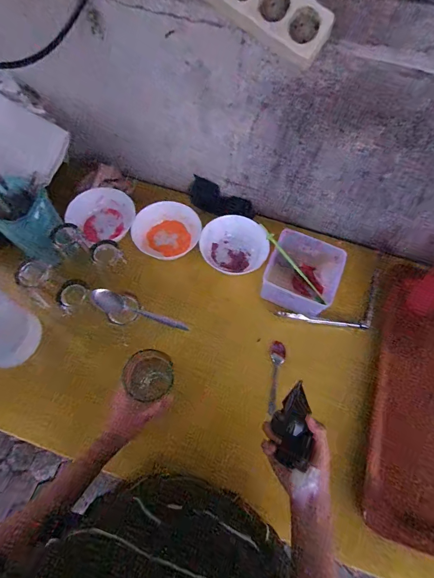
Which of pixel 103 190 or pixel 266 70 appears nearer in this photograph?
pixel 266 70

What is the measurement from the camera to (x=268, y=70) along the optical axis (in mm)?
480

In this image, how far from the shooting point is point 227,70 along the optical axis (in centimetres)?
50.1

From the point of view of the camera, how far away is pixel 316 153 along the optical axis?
0.58 metres

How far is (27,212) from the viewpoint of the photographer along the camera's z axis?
0.57m

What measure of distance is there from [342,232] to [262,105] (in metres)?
0.34

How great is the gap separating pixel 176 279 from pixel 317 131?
39.5 centimetres

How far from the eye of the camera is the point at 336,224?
2.371ft

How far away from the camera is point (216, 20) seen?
444 millimetres

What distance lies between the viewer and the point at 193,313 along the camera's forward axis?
0.71 m

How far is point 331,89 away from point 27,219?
0.54 m

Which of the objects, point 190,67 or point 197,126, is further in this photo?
point 197,126

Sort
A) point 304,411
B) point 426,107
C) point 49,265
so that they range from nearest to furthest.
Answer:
point 304,411 < point 426,107 < point 49,265

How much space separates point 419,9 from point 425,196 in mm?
293

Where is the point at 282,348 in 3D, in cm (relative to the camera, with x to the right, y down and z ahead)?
(12.8, 11.7, 62.9)

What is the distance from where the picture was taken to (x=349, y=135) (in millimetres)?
536

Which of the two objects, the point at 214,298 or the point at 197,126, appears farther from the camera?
the point at 214,298

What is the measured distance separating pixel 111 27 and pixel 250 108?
0.24 meters

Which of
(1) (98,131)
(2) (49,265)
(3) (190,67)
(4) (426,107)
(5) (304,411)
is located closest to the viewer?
(5) (304,411)

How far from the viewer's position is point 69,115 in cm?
64.8

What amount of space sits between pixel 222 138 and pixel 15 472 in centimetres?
137.5

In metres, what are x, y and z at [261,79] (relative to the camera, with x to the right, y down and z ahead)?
(0.068, -0.323, 0.496)

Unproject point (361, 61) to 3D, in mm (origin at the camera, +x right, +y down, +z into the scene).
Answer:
(197, -311, 440)
